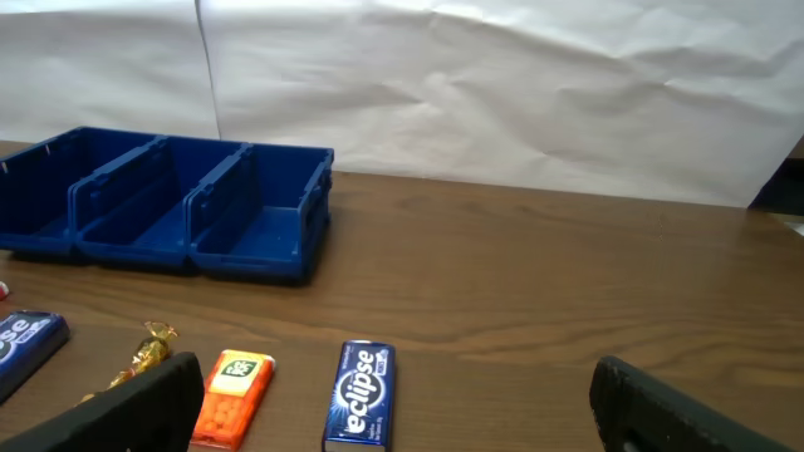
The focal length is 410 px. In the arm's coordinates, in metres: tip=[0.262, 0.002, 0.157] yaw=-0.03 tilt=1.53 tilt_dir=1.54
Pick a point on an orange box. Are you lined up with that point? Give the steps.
Orange box: pixel (233, 389)
Where the gripper would land, going straight down: below the picture
Offset right in the picture ≈ -0.099 m
Offset up in the picture ≈ 0.101 m
Picture right, in the arm's axes = (cos(yaw), sin(yaw)) = (cos(-0.03), sin(-0.03)) = (1.000, -0.030)
Picture up, in the arm's axes = (-sin(yaw), cos(yaw)) = (0.030, 1.000)
Move = offset right * picture right + offset up * picture up = -0.099 * (1.000, -0.030) + 0.101 * (0.030, 1.000) = (-0.096, 0.104) m
New position = tip + move = (0.262, 0.002) + (-0.096, 0.104) = (0.166, 0.106) m
Distance to move = sqrt((-0.096)^2 + 0.104^2) = 0.142 m
Lined up (within 0.02 m)? 0.142 >= 0.02, so no
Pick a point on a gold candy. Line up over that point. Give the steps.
Gold candy: pixel (143, 352)
Where the gripper would land, going straight down: below the picture
Offset right in the picture ≈ -0.173 m
Offset up in the picture ≈ 0.130 m
Picture right, in the arm's axes = (cos(yaw), sin(yaw)) = (cos(-0.03), sin(-0.03)) = (1.000, -0.030)
Picture up, in the arm's axes = (-sin(yaw), cos(yaw)) = (0.030, 1.000)
Move = offset right * picture right + offset up * picture up = -0.173 * (1.000, -0.030) + 0.130 * (0.030, 1.000) = (-0.169, 0.135) m
New position = tip + move = (0.262, 0.002) + (-0.169, 0.135) = (0.093, 0.137) m
Distance to move = sqrt((-0.169)^2 + 0.135^2) = 0.216 m
Lined up to begin with (within 0.02 m)? 0.216 >= 0.02, so no
